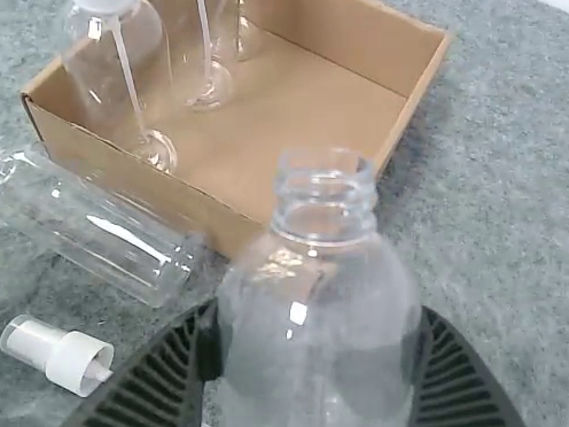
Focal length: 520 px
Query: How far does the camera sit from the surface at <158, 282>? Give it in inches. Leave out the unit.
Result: 9.8
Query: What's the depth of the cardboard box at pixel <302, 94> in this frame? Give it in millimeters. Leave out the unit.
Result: 325
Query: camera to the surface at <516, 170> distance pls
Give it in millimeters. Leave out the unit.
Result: 315
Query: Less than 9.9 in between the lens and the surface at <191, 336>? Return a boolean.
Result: True
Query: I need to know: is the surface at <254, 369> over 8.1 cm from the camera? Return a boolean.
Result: True
